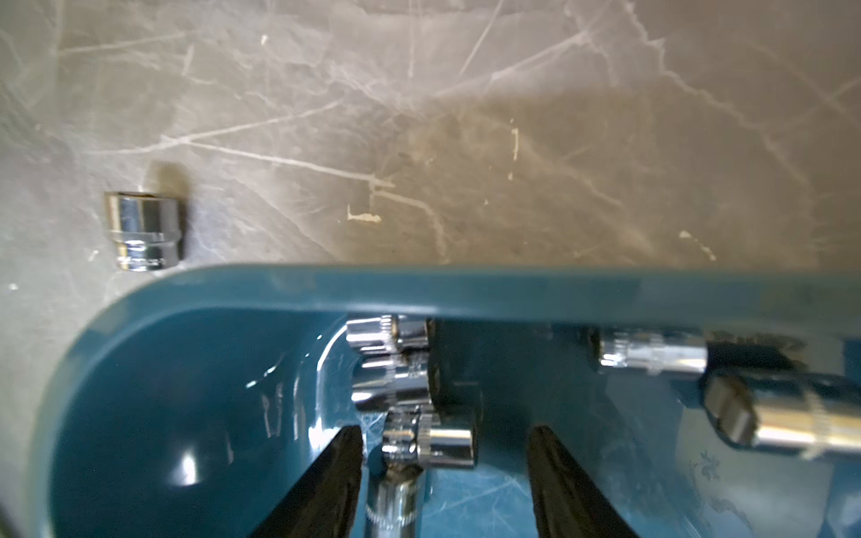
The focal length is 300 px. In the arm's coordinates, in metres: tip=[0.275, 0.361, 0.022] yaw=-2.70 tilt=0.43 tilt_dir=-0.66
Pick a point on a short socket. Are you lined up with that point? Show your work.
Short socket: at (431, 446)
Spot straight below the gripper: (437, 442)
Offset right in the picture: about -0.001 m
Offset up in the picture: about 0.002 m
Picture right, in the arm's axes = (cos(yaw), sin(yaw)) = (cos(-2.70), sin(-2.70)) = (-0.904, -0.427)
Picture up, in the arm's axes = (-sin(yaw), cos(yaw)) = (0.427, -0.904)
Move = offset right * picture right + offset up * picture up = -0.001 * (-0.904, -0.427) + 0.002 * (0.427, -0.904) = (0.002, -0.001) m
Goal = tip + move = (0.275, 0.361) + (0.002, -0.001) = (0.277, 0.360) m
Distance to move = sqrt(0.002^2 + (-0.001)^2) = 0.002 m
Lined up (within 0.02 m)? 0.002 < 0.02, so yes
